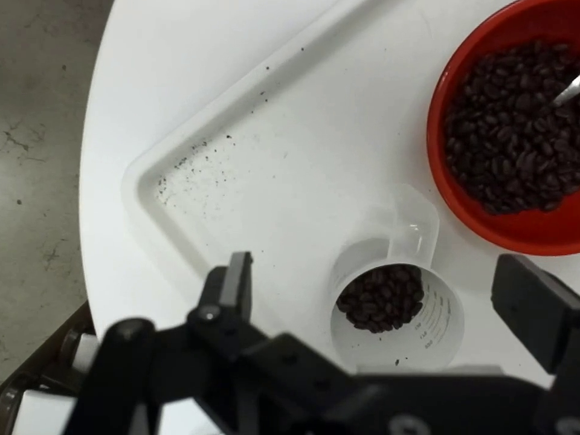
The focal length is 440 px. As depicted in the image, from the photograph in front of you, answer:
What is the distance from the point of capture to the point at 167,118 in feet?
1.16

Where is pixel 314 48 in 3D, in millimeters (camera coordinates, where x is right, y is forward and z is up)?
(17, 315, 120)

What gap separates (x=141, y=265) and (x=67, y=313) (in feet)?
3.38

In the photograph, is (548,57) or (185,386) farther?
(548,57)

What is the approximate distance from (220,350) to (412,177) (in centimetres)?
27.5

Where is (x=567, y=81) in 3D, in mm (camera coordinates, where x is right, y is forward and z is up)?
(186, 300, 91)

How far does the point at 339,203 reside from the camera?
1.163 feet

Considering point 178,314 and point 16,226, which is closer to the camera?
point 178,314

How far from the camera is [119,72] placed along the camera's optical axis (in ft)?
1.14

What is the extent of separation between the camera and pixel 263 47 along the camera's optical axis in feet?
1.10

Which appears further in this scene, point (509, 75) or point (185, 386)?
point (509, 75)

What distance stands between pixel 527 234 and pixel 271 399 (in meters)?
0.27

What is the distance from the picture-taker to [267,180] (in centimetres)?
35.3

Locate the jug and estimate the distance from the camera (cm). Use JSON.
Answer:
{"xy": [435, 335], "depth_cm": 32.2}

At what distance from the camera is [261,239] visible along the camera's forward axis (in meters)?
0.36

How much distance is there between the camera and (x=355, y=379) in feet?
0.29

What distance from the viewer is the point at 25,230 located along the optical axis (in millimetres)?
1202

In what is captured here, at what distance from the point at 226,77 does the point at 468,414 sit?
30.6 cm
